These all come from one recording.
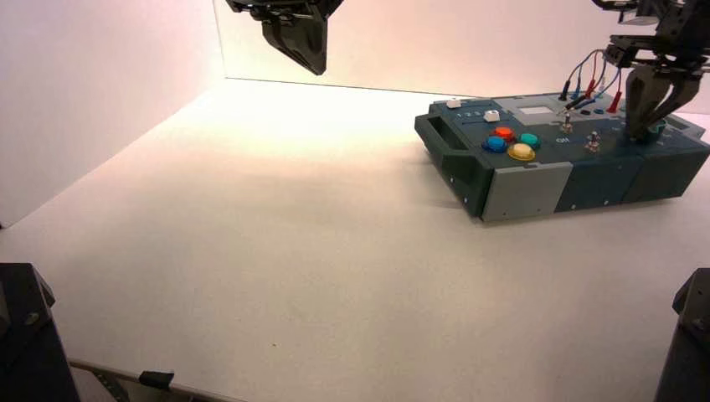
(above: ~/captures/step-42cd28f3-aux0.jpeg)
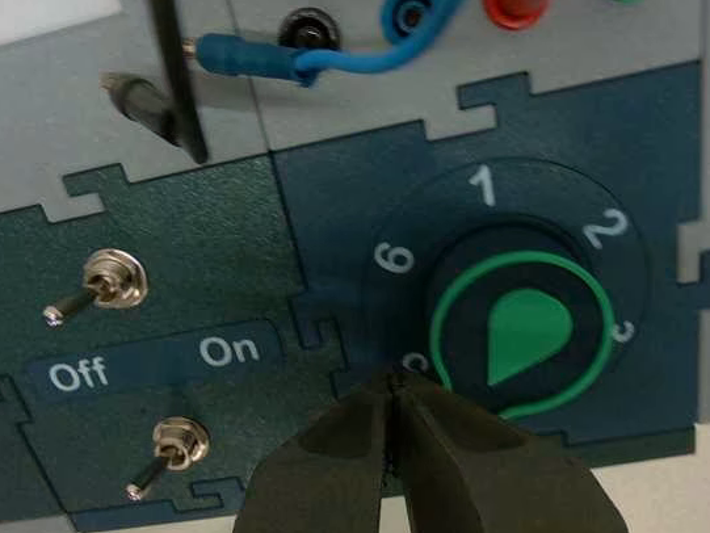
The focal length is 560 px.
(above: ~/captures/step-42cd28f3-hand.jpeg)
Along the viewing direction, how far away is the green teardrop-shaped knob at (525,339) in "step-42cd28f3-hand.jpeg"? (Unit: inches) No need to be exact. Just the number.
5
